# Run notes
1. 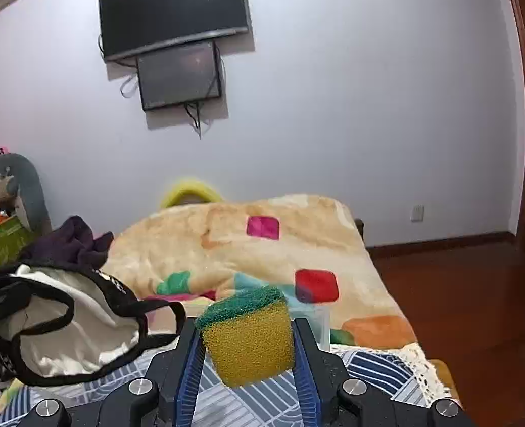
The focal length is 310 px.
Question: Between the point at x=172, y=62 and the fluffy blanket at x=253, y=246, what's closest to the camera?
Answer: fluffy blanket at x=253, y=246

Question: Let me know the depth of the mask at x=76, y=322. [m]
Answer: 0.18

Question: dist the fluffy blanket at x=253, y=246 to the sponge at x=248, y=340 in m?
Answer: 0.62

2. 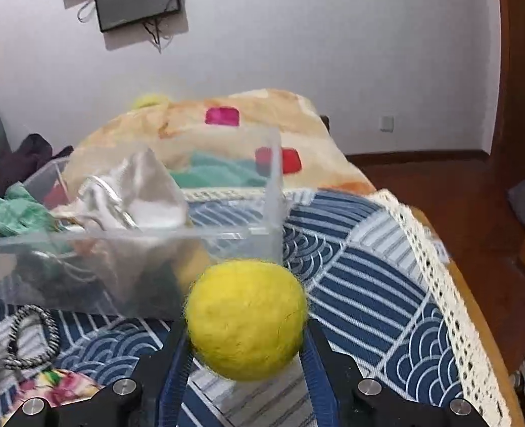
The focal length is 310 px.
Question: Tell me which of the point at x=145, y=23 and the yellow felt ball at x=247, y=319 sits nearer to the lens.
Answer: yellow felt ball at x=247, y=319

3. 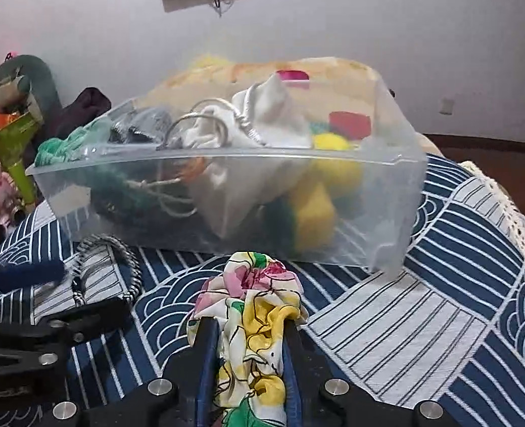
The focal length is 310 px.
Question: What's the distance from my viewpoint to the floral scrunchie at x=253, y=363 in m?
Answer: 0.09

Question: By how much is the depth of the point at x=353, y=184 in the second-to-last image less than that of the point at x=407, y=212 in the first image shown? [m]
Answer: 1.19

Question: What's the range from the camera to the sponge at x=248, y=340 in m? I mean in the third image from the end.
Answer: 0.10

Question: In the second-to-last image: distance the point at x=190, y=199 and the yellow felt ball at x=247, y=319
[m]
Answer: 0.24

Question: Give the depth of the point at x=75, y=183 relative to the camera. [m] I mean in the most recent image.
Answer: 0.18

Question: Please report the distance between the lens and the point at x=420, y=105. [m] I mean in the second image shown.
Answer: 1.63

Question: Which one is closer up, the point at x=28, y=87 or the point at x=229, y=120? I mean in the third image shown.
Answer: point at x=229, y=120

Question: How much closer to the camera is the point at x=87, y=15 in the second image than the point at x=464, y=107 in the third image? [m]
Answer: 0.33

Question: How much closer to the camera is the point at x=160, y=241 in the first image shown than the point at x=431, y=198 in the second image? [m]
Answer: 0.68

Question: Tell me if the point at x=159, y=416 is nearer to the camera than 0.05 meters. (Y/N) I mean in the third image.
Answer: N.

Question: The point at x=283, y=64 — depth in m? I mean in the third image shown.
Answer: 0.78

